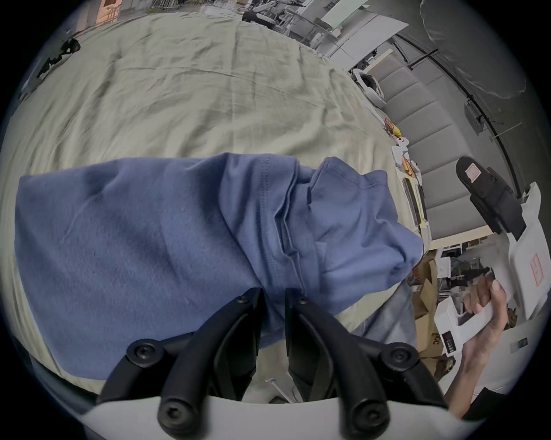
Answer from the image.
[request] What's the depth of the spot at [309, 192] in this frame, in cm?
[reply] Approx. 15.0 cm.
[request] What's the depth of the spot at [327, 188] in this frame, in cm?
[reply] Approx. 15.7 cm.
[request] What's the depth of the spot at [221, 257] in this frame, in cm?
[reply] Approx. 10.4 cm.
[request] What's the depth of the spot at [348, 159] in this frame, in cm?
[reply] Approx. 23.3 cm.
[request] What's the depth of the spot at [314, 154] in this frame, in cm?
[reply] Approx. 18.8 cm.
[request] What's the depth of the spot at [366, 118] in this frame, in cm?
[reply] Approx. 39.8 cm.
